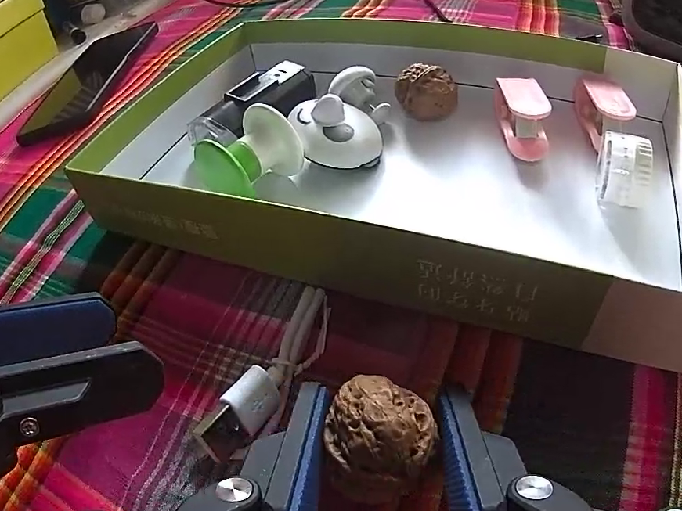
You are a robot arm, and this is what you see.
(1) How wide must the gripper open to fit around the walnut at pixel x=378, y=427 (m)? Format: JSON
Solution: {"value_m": 0.024}
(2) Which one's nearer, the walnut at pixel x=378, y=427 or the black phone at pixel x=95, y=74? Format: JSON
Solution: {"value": "walnut"}
